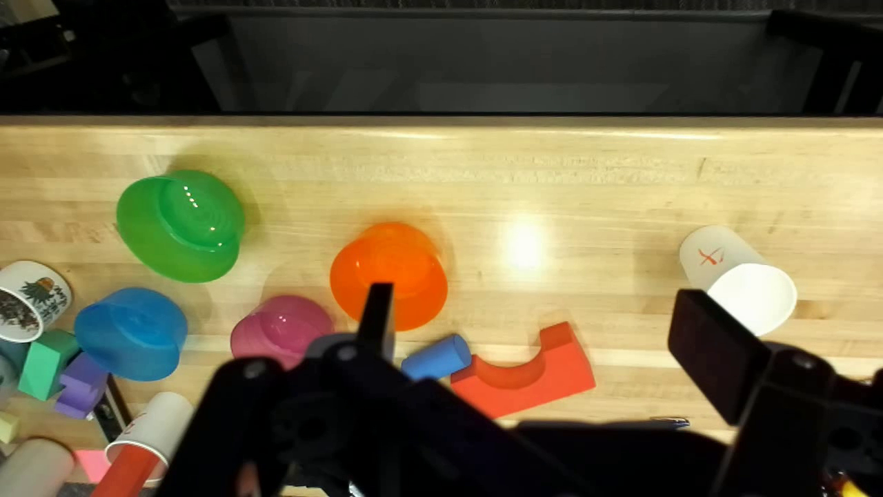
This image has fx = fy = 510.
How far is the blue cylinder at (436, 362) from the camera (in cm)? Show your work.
Physical size ≈ 4.0 cm
Edge pixels: (428, 345), (444, 377)
Apparent size = √((444 − 428)² + (377 − 345)²) = 36 px
Distance = focal length × physical size / apparent size = 510 × 4.0 / 36 = 56.7 cm
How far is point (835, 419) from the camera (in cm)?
10.7
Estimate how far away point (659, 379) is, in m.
0.61
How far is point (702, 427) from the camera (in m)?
0.65
